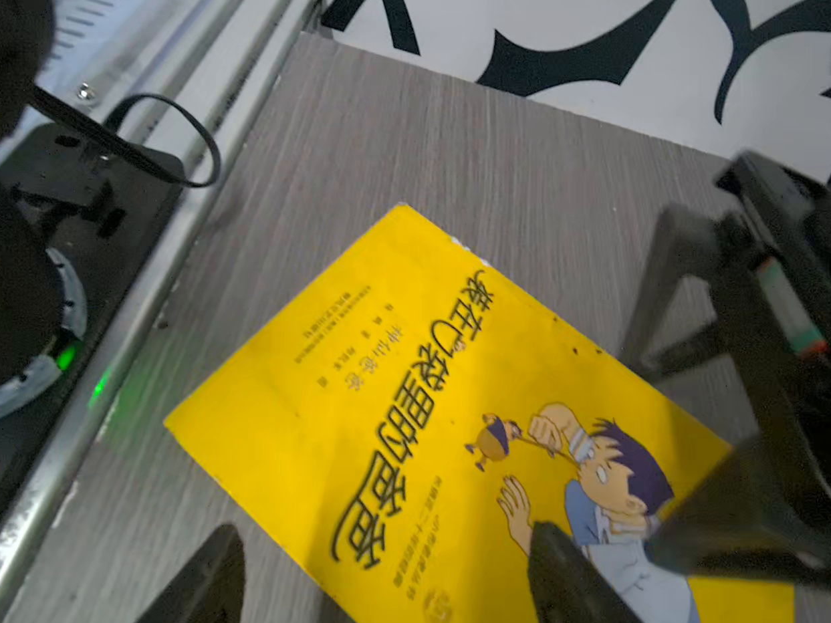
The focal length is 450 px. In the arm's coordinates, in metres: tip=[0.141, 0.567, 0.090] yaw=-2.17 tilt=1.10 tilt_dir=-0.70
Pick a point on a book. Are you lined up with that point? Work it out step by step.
Book: at (416, 418)
Where the gripper would land if lowered vertically: (344, 578)
Gap right in the picture ~ 0.027 m
Gap up in the picture ~ 0.053 m
Picture right, in the arm's axes = (cos(yaw), sin(yaw)) = (cos(-2.17), sin(-2.17)) = (-0.564, -0.826)
Picture up, in the arm's axes = (-sin(yaw), cos(yaw)) = (0.826, -0.564)
Move = gap right * picture right + gap up * picture up = 0.027 * (-0.564, -0.826) + 0.053 * (0.826, -0.564) = (0.029, -0.052) m
Target = tip + move = (0.141, 0.567) + (0.029, -0.052) = (0.170, 0.515) m
Distance to move = sqrt(0.029**2 + (-0.052)**2) = 0.060 m
Lined up (within 0.02 m)? 0.060 >= 0.02, so no
